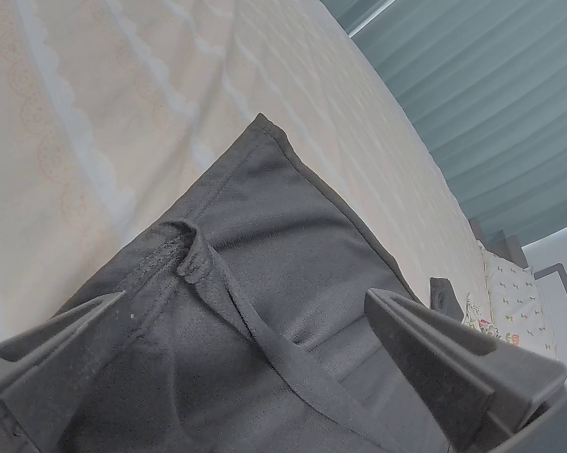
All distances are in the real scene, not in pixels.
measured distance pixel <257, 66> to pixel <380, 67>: 136.6 centimetres.
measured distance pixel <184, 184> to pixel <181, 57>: 12.3 centimetres.
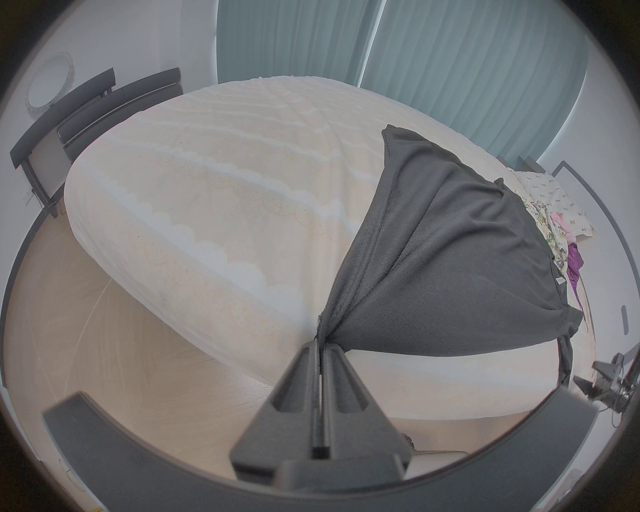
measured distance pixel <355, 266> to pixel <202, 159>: 18.0 centimetres.
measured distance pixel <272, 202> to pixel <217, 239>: 5.0 centimetres.
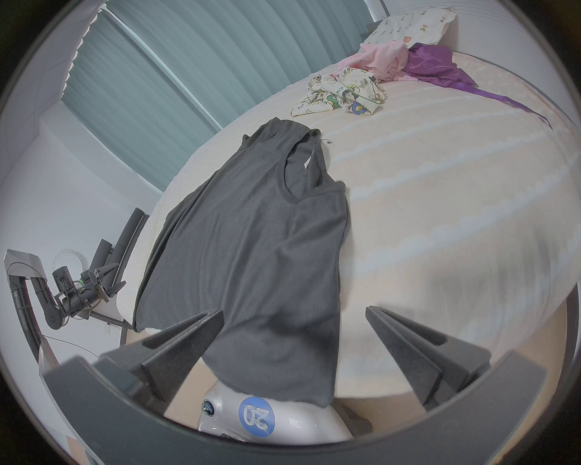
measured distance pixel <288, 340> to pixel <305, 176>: 19.6 centimetres.
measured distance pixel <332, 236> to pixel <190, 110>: 196.6 centimetres.
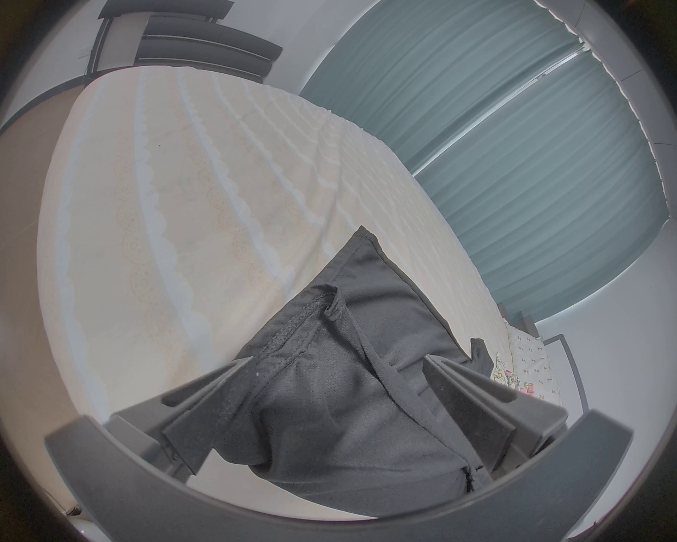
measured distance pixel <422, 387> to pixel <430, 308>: 13.6 centimetres.
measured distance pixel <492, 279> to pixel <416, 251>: 154.1 centimetres.
